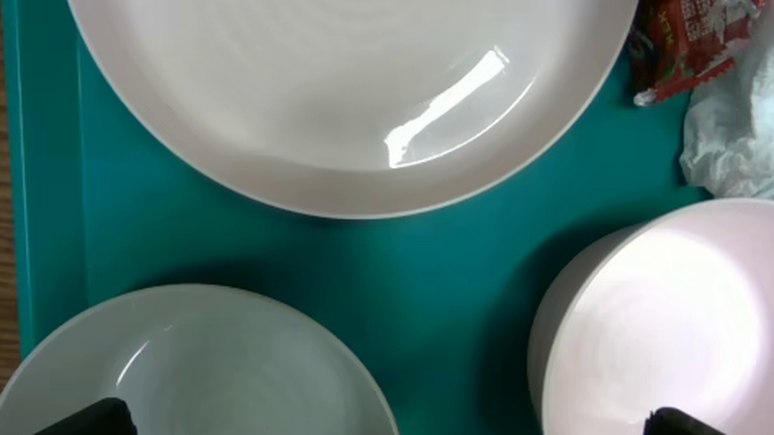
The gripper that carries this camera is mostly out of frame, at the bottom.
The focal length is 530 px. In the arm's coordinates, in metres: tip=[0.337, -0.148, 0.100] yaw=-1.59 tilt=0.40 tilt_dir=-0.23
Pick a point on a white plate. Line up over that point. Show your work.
White plate: pixel (359, 77)
Spot straight below the gripper: (363, 315)
Error right in the image ≈ -0.003 m
Error up in the image ≈ 0.086 m
Image right, in the arm's axes = (cos(yaw), sin(yaw)) = (cos(-1.59), sin(-1.59)) = (-0.019, -1.000)
Image up, in the arm's axes = (-sin(yaw), cos(yaw)) = (1.000, -0.019)
Move = error right · image right + error up · image up = -0.003 · (-0.019, -1.000) + 0.086 · (1.000, -0.019) = (0.086, 0.001) m
Target = tip + move = (0.337, -0.148) + (0.086, 0.001) = (0.423, -0.147) m
Length of the move = √(0.086² + 0.001²) = 0.086 m
Lined up already (within 0.02 m)? 0.086 ≥ 0.02, so no
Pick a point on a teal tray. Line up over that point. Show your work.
Teal tray: pixel (424, 283)
Spot straight below the gripper: (363, 315)
Error right in the image ≈ 0.022 m
Error up in the image ≈ 0.012 m
Image right, in the arm's axes = (cos(yaw), sin(yaw)) = (cos(-1.59), sin(-1.59)) = (-0.019, -1.000)
Image up, in the arm's axes = (-sin(yaw), cos(yaw)) = (1.000, -0.019)
Move = error right · image right + error up · image up = 0.022 · (-0.019, -1.000) + 0.012 · (1.000, -0.019) = (0.012, -0.022) m
Target = tip + move = (0.337, -0.148) + (0.012, -0.022) = (0.349, -0.170) m
Length of the move = √(0.012² + (-0.022)²) = 0.025 m
Lined up already (within 0.02 m)? 0.025 ≥ 0.02, so no
